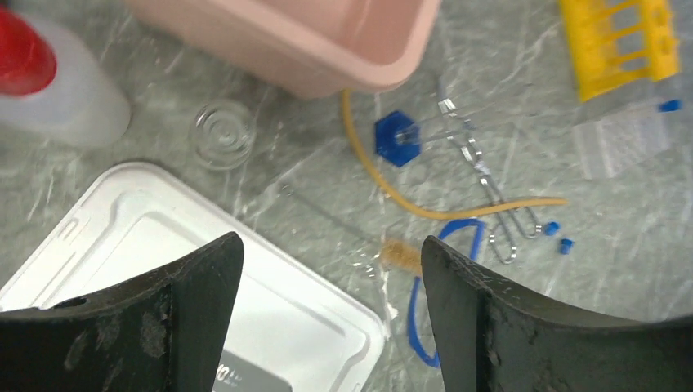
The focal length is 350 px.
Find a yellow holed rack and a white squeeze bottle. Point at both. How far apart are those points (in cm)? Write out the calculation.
Yellow holed rack: at (602, 75), depth ≈ 45.7 cm
White squeeze bottle: at (64, 102), depth ≈ 17.9 cm
Difference across the image ≈ 49.4 cm
Depth difference = 45.7 − 17.9 = 27.8 cm
Distance = √(difference across the image² + depth difference²) = √(49.4² + 27.8²) = 56.7 cm
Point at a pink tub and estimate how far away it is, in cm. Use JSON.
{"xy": [321, 46], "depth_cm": 18.4}
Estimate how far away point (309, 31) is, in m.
0.18
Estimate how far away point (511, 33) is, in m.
0.42
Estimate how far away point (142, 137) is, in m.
0.28
